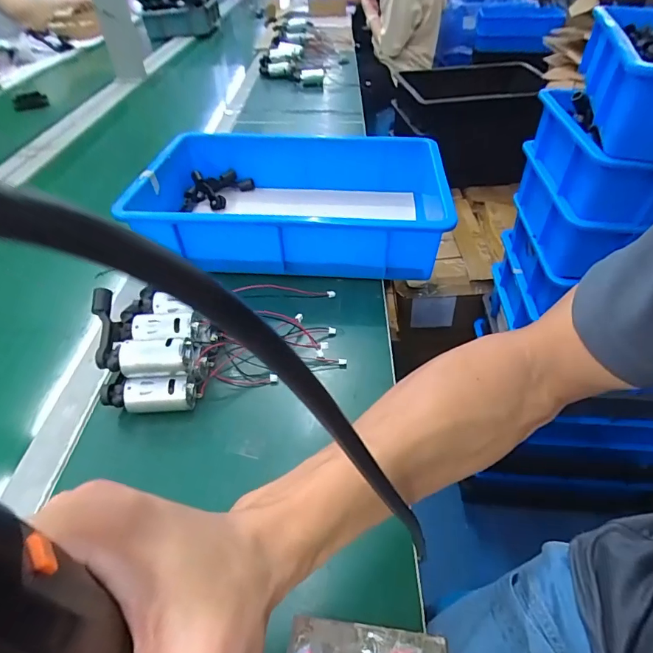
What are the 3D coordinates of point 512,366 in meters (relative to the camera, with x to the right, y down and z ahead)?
(0.117, 0.025, 0.270)

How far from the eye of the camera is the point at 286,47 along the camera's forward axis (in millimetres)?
1195

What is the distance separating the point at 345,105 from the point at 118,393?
3.091ft

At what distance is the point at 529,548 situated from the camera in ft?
3.46

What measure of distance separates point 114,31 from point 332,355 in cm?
118.5

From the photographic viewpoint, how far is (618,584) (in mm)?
347

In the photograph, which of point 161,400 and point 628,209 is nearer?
point 161,400

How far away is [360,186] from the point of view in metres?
0.75

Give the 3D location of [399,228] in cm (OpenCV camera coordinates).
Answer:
(8.4, -11.2, 49.0)

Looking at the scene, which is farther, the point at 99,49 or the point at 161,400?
the point at 99,49

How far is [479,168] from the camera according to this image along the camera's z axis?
4.247 ft

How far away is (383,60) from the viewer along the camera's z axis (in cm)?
182.8

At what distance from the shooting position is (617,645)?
0.33 metres

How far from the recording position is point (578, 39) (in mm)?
1210

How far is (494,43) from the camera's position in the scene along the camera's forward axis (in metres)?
2.33

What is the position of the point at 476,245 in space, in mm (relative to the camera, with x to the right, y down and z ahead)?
(374, -201, 1068)

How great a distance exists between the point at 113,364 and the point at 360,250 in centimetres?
29.8

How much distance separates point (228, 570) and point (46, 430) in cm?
36.4

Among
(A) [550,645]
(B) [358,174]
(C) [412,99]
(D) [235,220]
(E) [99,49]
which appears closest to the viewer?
(A) [550,645]

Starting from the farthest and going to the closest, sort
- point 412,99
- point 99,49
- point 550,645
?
point 99,49
point 412,99
point 550,645

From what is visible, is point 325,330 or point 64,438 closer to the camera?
point 64,438

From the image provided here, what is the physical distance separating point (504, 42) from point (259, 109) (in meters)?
1.98

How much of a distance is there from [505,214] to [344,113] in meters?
0.51
